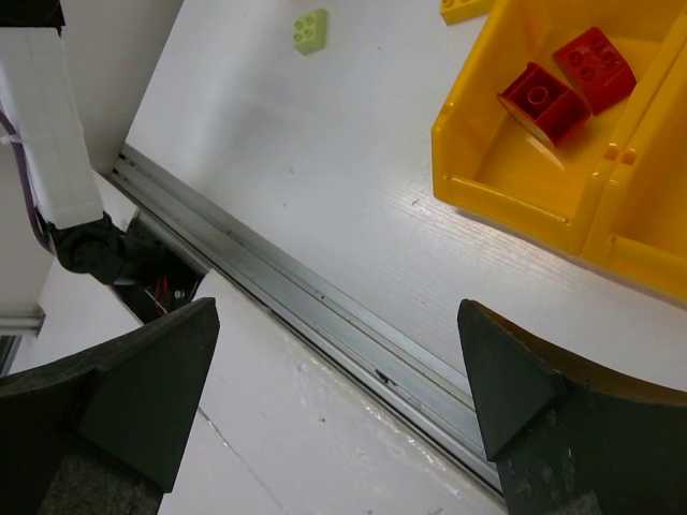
How far are the point at (643, 207) and the metal rail at (322, 300) from each other (inches)? No need to be exact. Number only. 11
How far are the point at (392, 307) and the point at (605, 277) from each other (inches)? No need to be exact. Number only. 7
How far are the point at (22, 233) and the point at (332, 313) from each other (inches)? No need to be exact. Number only. 24
